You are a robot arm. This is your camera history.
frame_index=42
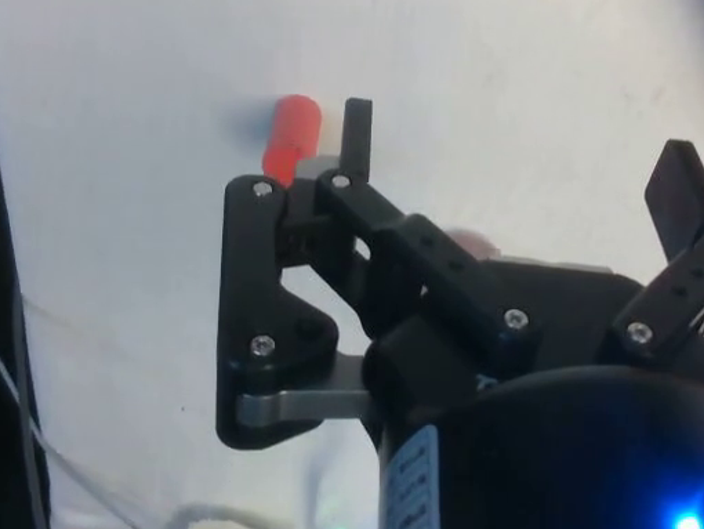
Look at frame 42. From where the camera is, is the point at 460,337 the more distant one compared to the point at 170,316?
no

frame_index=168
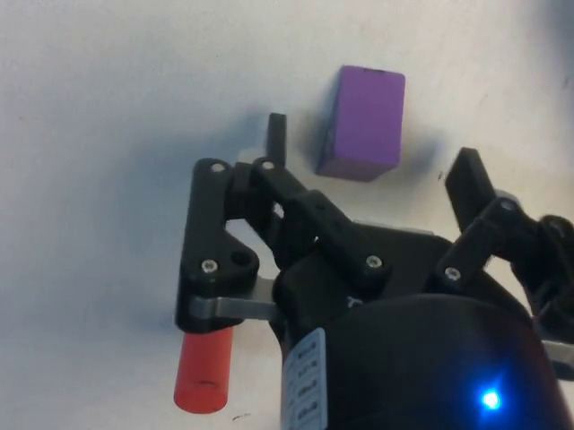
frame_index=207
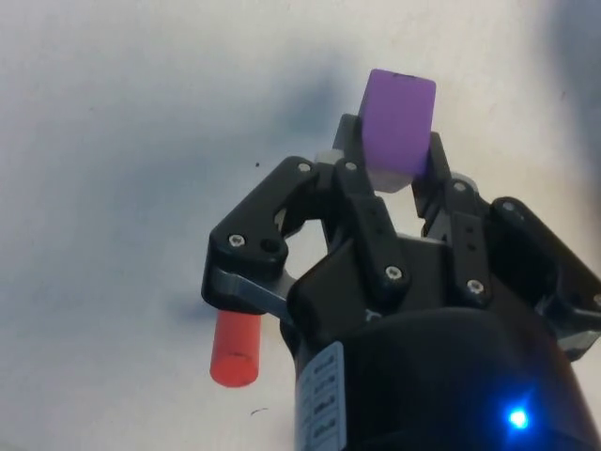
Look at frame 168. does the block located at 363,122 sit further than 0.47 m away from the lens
no

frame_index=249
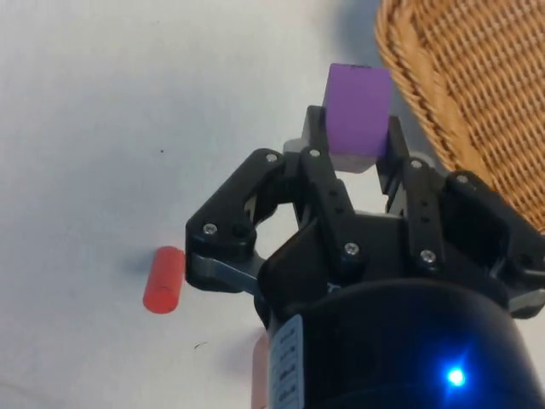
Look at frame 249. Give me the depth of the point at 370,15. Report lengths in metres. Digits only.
0.368

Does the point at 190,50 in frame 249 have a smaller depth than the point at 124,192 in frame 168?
no

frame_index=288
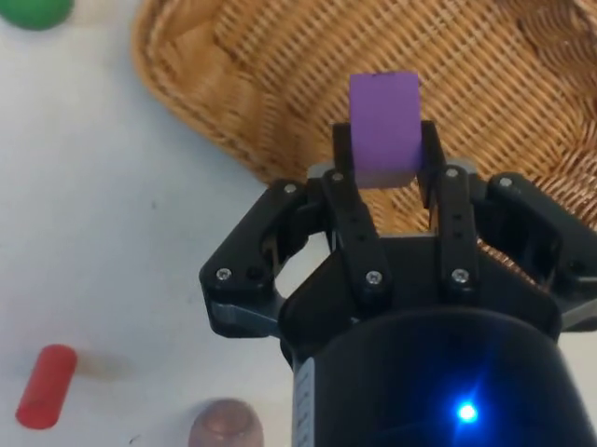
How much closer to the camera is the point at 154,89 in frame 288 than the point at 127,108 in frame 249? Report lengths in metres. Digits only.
0.115

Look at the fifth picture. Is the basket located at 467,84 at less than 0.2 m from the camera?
no

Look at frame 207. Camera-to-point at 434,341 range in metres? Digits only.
0.112

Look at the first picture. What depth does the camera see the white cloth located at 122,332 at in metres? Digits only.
0.658

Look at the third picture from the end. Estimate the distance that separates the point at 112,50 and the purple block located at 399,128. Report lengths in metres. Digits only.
0.157

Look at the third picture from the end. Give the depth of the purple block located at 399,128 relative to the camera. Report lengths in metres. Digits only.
0.212

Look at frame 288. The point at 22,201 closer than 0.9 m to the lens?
yes

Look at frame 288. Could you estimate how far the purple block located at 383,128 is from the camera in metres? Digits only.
0.204

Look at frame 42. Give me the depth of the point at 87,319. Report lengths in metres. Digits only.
0.653

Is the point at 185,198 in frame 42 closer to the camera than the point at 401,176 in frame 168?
no

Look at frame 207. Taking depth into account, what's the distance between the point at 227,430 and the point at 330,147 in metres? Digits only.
0.270

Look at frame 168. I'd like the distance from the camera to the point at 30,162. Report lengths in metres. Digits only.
0.267

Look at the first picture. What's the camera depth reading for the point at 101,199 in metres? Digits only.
0.577

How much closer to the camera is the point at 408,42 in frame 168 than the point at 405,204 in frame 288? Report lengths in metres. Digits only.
0.168

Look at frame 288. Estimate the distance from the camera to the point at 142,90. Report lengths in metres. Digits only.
0.347

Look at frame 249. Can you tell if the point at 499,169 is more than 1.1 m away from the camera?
no

